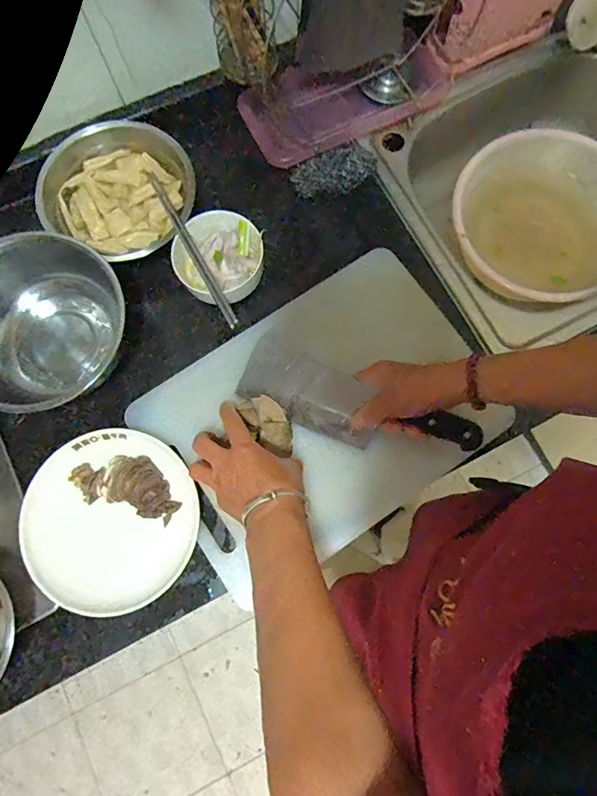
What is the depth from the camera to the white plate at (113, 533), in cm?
51.0
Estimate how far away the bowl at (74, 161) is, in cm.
56.5
